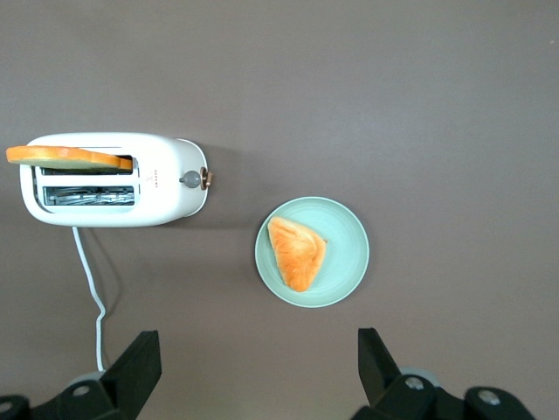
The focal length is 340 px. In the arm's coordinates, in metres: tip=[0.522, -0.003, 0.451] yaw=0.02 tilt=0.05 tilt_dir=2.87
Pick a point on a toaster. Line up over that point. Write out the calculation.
Toaster: pixel (163, 188)
Where the gripper would land: (292, 212)
Offset right in the image ≈ -0.165 m
Offset up in the image ≈ 0.053 m
Image right, in the arm's axes = (cos(yaw), sin(yaw)) = (cos(0.02), sin(0.02)) = (1.000, 0.020)
Image up, in the arm's axes = (-sin(yaw), cos(yaw)) = (-0.020, 1.000)
Move = offset right · image right + offset up · image up = -0.165 · (1.000, 0.020) + 0.053 · (-0.020, 1.000) = (-0.166, 0.050) m
Target = tip + move = (0.522, -0.003) + (-0.166, 0.050) = (0.356, 0.047) m
Length of the move = √((-0.166)² + 0.050²) = 0.173 m
Lined up before moving (within 0.02 m)? 0.173 ≥ 0.02, so no
